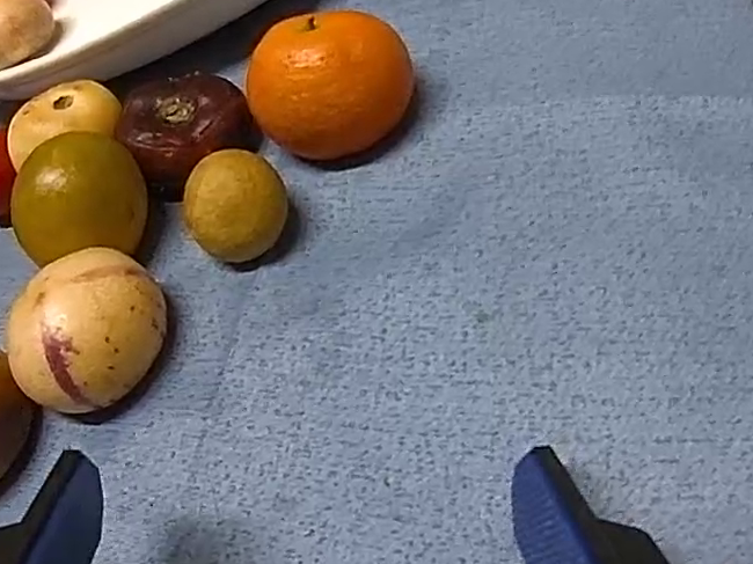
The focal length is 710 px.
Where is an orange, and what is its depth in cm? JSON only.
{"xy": [330, 83], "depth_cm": 17.0}
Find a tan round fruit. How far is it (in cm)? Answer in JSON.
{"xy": [86, 329], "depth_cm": 15.1}
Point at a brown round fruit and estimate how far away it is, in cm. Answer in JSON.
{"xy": [176, 119], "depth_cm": 19.9}
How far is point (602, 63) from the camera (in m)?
0.174
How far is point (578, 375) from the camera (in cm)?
12.8
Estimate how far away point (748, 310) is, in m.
0.120
